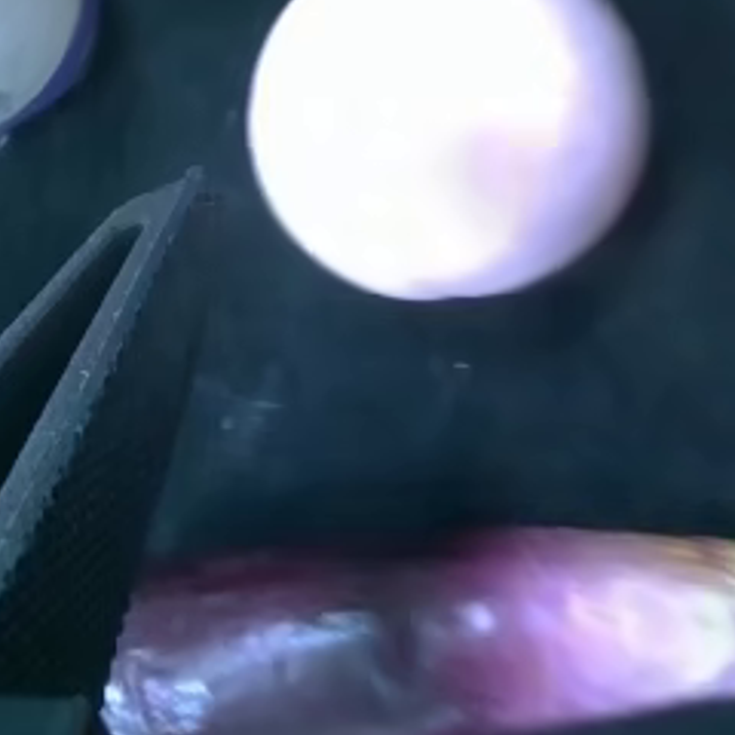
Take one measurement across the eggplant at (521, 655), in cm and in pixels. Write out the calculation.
True size ≈ 3.5 cm
Endpoints: (509, 530), (529, 731)
Size in the image = sqrt((529 - 509)^2 + (731 - 530)^2) = 202 px
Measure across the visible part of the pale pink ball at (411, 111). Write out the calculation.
True size ≈ 6.8 cm
Endpoints: (249, 111), (647, 111)
Size in the image = 647 - 249 = 398 px
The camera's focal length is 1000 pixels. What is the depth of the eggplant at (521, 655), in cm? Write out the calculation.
Depth = focal length * true size / size in the image = 1000 * 3.5 / 202 = 17.3 cm
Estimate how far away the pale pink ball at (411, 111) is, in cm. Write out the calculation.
Depth = focal length * true size / size in the image = 1000 * 6.8 / 398 = 17.1 cm
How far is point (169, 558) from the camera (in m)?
0.22
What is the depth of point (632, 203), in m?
0.20
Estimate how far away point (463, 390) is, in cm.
20.7
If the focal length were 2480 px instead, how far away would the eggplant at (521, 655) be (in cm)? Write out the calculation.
Depth = focal length * true size / size in the image = 2480 * 3.5 / 202 = 43.0 cm
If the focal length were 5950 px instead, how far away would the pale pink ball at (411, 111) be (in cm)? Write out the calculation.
Depth = focal length * true size / size in the image = 5950 * 6.8 / 398 = 101.7 cm
